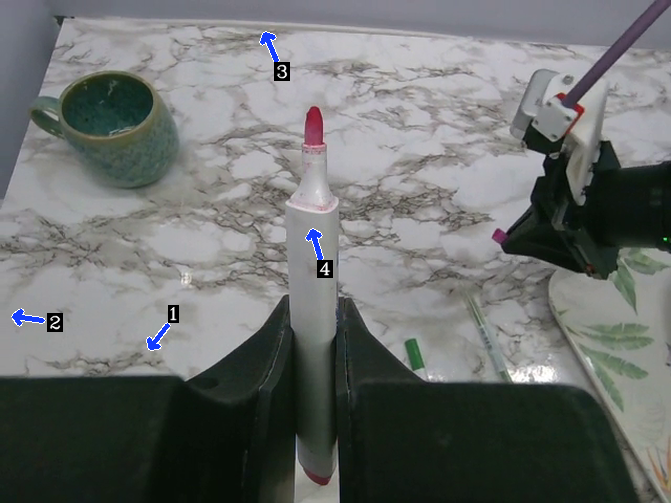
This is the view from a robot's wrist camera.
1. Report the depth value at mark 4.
The distance from the camera to mark 4 is 9.2 centimeters.
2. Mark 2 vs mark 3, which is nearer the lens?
The nearer to the camera, of mark 2 and mark 3, is mark 2.
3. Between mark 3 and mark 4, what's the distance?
Going straight from mark 3 to mark 4 covers 60.3 centimeters.
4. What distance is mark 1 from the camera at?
Seen from the camera, mark 1 lies at a depth of 38.7 centimeters.
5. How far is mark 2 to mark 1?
The distance from mark 2 to mark 1 is 13.3 centimeters.
